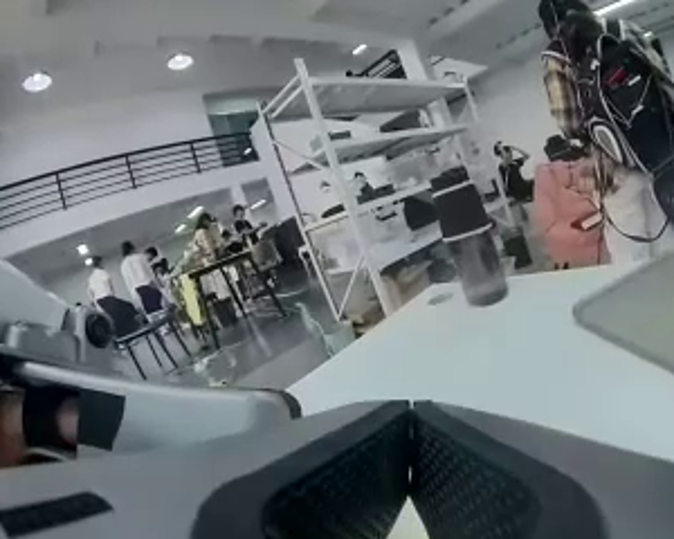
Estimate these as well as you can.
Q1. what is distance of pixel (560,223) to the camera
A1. approximately 6.2 ft

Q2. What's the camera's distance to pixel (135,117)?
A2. approximately 23.0 ft

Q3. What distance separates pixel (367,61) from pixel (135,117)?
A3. approximately 17.7 ft

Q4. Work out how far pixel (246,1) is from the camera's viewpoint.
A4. approximately 7.5 ft

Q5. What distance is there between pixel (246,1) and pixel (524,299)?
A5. approximately 9.9 ft

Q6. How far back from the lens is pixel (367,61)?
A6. approximately 22.3 ft

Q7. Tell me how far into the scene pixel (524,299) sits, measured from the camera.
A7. approximately 1.8 ft

